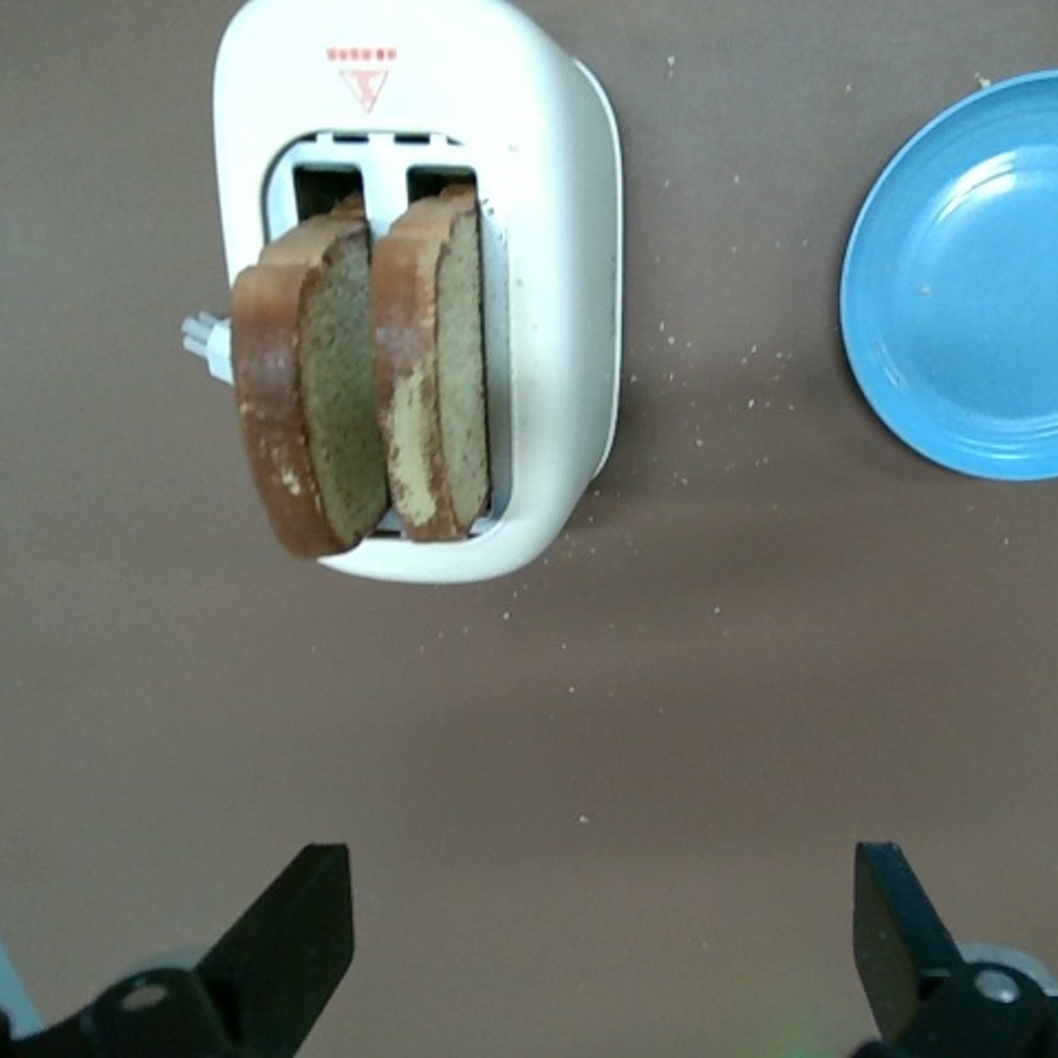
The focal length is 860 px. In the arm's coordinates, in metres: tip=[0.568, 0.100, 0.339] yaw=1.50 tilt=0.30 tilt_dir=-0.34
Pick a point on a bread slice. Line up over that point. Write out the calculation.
Bread slice: pixel (428, 353)
Going straight down, the gripper lands at: (689, 424)
Gap right in the picture: about -0.064 m
Gap up in the picture: about 0.080 m
Picture right, in the arm's axes = (cos(yaw), sin(yaw)) = (cos(1.50), sin(1.50)) = (0.071, 0.997)
Picture up, in the arm's axes = (-sin(yaw), cos(yaw)) = (-0.997, 0.071)
Move = gap right * picture right + gap up * picture up = -0.064 * (0.071, 0.997) + 0.080 * (-0.997, 0.071) = (-0.084, -0.058) m
New position = tip + move = (0.568, 0.100) + (-0.084, -0.058) = (0.484, 0.042) m
Length of the move = sqrt((-0.084)^2 + (-0.058)^2) = 0.102 m
Lined up to begin with (within 0.02 m)? 0.102 >= 0.02, so no
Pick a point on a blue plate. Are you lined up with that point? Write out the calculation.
Blue plate: pixel (1045, 270)
Going straight down, the gripper lands at: (689, 424)
Gap right in the picture: about 0.186 m
Gap up in the picture: about 0.083 m
Picture right, in the arm's axes = (cos(yaw), sin(yaw)) = (cos(1.50), sin(1.50)) = (0.071, 0.997)
Picture up, in the arm's axes = (-sin(yaw), cos(yaw)) = (-0.997, 0.071)
Move = gap right * picture right + gap up * picture up = 0.186 * (0.071, 0.997) + 0.083 * (-0.997, 0.071) = (-0.070, 0.191) m
New position = tip + move = (0.568, 0.100) + (-0.070, 0.191) = (0.498, 0.291) m
Length of the move = sqrt((-0.070)^2 + 0.191^2) = 0.203 m
Lined up (within 0.02 m)? 0.203 >= 0.02, so no
